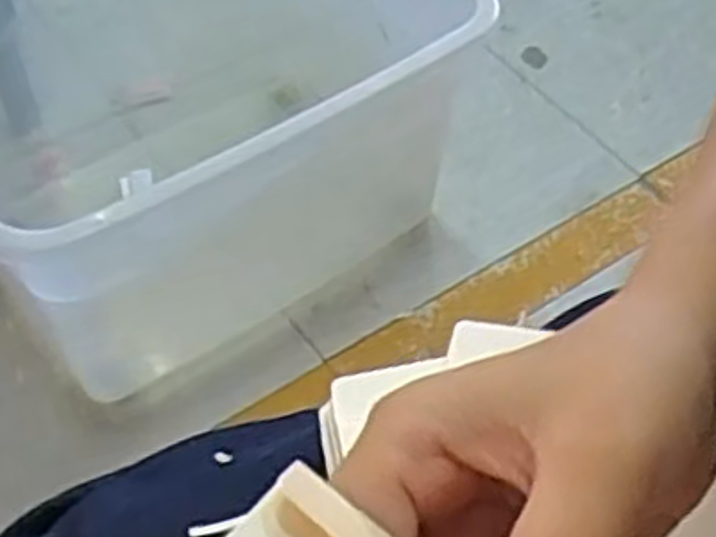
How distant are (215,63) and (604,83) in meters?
0.487

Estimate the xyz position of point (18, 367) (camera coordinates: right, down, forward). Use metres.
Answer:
(-0.331, 0.097, 1.090)

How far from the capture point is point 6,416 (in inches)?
41.55

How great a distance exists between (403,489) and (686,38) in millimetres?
1297

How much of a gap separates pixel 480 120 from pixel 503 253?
20.2 cm

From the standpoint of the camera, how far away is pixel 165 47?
1.286m

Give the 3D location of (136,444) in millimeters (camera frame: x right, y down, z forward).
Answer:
(-203, 162, 1025)

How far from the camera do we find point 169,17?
4.115 feet

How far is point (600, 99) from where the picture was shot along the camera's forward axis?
4.405 feet

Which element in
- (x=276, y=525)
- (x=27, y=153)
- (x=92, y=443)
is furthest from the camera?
(x=27, y=153)

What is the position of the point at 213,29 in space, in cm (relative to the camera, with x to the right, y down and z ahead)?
(-17.2, -28.5, 129.6)

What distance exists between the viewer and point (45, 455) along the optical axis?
1020mm

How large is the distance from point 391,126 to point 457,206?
0.240 metres

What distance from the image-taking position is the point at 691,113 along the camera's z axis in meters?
1.312

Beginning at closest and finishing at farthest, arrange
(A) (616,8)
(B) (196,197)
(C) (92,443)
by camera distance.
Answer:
(B) (196,197) < (C) (92,443) < (A) (616,8)

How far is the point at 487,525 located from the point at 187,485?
0.672 feet

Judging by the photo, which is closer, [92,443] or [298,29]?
[92,443]

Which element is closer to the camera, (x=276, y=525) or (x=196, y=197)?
(x=276, y=525)

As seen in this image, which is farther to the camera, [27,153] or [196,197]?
[27,153]

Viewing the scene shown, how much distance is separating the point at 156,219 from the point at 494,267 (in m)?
0.441

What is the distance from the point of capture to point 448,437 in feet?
0.784

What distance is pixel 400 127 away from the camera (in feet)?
3.323

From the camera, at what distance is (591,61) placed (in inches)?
54.54
